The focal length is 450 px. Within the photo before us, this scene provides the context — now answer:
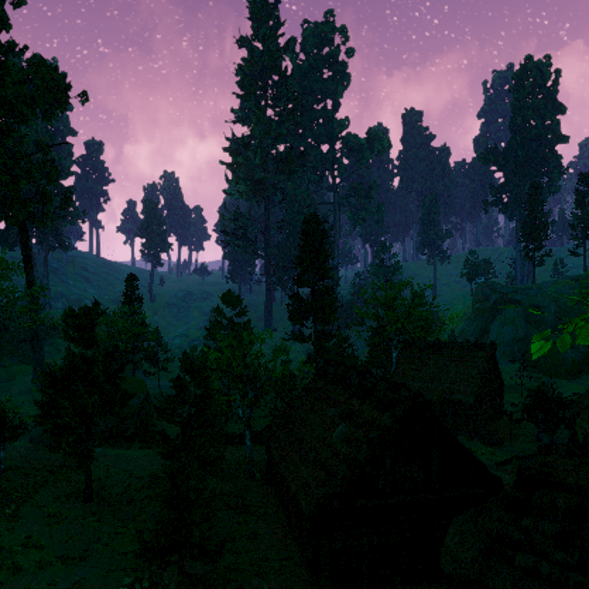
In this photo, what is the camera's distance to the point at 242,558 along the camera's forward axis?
19.6 meters

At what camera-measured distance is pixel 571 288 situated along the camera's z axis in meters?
72.5

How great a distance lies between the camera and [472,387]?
39.3m

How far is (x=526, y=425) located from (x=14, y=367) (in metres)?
64.9

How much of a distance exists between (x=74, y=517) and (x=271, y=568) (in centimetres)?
1114

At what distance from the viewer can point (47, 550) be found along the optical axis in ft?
64.5

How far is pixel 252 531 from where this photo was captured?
21917 mm

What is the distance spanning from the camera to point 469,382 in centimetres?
4004

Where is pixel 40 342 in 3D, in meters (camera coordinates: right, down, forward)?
(-32.06, 6.39, 54.97)

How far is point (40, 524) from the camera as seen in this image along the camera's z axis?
2113 centimetres

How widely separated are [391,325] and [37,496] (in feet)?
124

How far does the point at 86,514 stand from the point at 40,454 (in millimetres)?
15070

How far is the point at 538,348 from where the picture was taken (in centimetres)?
592

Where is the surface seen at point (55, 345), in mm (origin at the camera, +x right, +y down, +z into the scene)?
(-37721, 8458, 68929)

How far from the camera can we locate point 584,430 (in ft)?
109

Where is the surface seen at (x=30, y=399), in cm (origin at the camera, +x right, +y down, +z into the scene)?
(-3061, 1236, 4963)

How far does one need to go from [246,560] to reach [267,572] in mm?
1515

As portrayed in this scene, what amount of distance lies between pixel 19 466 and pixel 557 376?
199 feet
